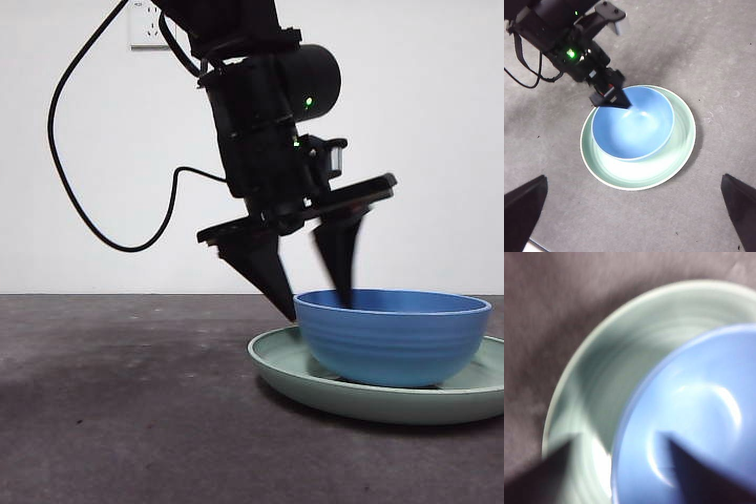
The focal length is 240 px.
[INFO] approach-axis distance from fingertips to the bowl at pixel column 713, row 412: 52 mm.
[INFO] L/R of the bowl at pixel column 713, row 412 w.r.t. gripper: Right.
